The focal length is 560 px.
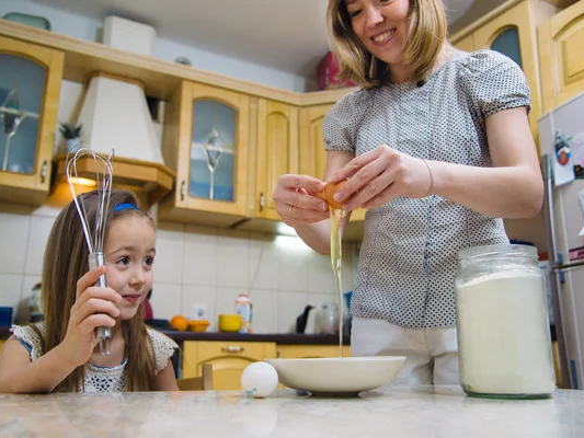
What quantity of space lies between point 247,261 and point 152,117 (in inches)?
37.5

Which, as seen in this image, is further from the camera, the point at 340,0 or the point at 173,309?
the point at 173,309

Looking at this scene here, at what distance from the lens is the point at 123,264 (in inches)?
41.5

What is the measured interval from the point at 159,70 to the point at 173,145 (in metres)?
0.38

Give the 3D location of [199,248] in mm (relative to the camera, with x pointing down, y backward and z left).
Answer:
(156, -3001, 496)

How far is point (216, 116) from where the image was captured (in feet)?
9.83

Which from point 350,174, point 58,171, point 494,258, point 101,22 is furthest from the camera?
point 101,22

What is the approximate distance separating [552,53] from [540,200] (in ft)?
6.04

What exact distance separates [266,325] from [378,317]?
2.23 m

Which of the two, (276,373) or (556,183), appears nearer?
(276,373)

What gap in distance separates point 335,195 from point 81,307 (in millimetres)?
352

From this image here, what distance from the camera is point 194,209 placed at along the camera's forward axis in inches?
108

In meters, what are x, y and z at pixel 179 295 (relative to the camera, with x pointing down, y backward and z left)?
(0.39, -2.88, 0.58)

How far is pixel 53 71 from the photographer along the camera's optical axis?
2.61 metres

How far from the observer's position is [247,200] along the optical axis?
2.91 meters

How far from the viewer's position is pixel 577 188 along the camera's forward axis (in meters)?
2.00

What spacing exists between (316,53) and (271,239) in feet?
3.90

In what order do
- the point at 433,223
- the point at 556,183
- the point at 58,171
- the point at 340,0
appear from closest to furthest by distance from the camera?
the point at 433,223 < the point at 340,0 < the point at 556,183 < the point at 58,171

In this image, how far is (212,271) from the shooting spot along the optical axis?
9.85 feet

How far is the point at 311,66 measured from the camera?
11.7 ft

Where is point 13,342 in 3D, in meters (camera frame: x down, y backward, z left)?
(0.22, -0.97, 0.49)

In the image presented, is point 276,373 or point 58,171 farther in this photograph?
point 58,171

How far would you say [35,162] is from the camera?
2458 mm
